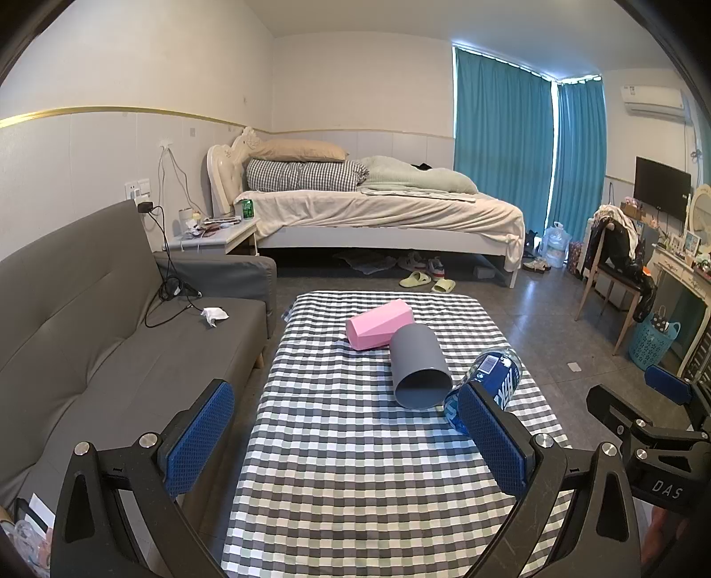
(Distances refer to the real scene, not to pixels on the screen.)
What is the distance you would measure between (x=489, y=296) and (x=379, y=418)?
5.496ft

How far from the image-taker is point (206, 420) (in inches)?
3.25

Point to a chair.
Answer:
(618, 267)

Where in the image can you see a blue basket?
(653,343)

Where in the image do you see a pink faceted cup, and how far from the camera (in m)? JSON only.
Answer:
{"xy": [378, 323], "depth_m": 0.401}

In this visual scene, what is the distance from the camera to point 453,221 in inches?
62.50

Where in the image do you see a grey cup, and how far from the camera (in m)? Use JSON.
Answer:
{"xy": [418, 367], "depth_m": 0.290}

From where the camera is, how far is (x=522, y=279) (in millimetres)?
1960

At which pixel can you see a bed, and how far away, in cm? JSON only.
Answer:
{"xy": [378, 209], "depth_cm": 160.6}

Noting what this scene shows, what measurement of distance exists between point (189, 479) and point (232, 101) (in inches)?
95.08

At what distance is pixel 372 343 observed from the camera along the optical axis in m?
0.41

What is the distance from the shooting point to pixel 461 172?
9.166 feet

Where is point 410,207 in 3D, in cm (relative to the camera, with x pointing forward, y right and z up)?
(158.7, 40.4, 60.0)

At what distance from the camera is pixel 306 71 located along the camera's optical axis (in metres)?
2.24

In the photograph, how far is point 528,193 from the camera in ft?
9.22

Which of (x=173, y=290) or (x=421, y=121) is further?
(x=421, y=121)

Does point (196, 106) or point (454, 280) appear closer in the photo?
point (196, 106)

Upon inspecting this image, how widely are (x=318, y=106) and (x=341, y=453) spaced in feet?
10.70

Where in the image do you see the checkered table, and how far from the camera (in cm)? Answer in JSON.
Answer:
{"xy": [356, 467], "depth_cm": 24.7}

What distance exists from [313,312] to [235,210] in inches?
57.35

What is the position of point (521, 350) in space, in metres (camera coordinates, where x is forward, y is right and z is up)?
(1.178, 0.903, -0.232)

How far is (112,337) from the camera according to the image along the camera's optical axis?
0.66 meters

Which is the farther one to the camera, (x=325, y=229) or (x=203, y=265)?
(x=325, y=229)
